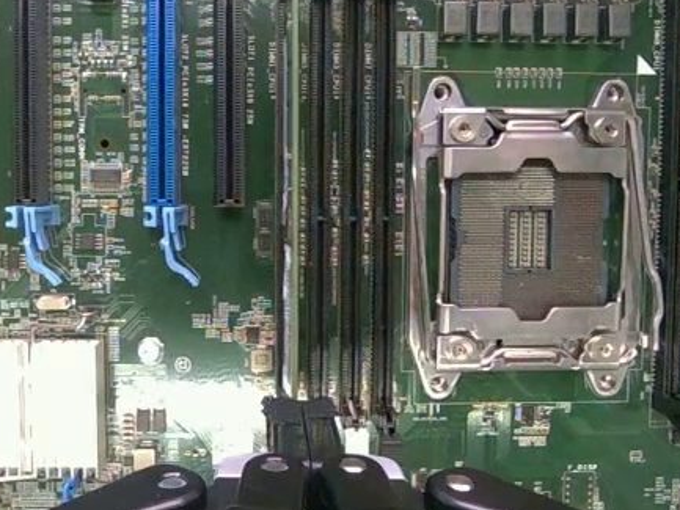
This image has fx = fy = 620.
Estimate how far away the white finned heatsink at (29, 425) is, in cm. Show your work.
Actual size: about 4.3 cm
Endpoints: (29, 341), (29, 477)
Apparent size = 477 - 341 = 136 px
Depth = focal length * actual size / apparent size = 620 * 4.3 / 136 = 19.6 cm
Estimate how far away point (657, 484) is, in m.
0.204
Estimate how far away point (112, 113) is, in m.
0.195
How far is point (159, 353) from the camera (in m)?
0.198
